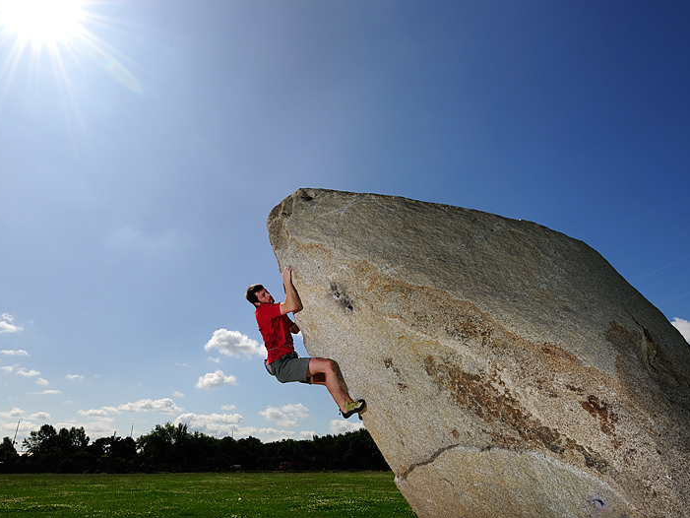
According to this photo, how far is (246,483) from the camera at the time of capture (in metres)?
31.3

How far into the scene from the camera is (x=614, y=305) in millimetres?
7096

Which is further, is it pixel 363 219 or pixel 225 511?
pixel 225 511

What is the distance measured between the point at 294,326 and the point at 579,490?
4668 mm

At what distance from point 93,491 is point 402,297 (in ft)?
79.0

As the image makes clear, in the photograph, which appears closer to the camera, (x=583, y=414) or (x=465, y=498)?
(x=583, y=414)

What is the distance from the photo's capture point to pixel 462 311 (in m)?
6.97

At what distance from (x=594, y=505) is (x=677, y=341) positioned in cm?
274

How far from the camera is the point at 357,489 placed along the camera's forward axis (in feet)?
77.9

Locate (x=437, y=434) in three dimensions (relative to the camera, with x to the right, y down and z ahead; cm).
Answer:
(131, 248, 737)

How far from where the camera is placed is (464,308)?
6964mm

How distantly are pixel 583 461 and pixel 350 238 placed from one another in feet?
13.6

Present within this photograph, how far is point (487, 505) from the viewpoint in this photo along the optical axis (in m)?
7.40

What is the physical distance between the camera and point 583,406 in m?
6.37

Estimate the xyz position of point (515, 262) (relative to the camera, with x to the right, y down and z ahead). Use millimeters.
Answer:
(2418, 58, 7361)

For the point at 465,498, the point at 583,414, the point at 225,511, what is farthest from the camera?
the point at 225,511

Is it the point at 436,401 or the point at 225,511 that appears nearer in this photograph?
the point at 436,401

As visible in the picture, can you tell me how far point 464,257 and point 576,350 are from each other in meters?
1.89

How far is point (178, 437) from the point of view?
198 ft

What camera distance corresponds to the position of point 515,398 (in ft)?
22.0

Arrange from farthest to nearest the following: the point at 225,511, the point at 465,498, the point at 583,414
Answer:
the point at 225,511, the point at 465,498, the point at 583,414

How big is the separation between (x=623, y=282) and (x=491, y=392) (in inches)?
115

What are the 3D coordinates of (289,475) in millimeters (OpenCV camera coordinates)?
(-4168, 16512, 40082)
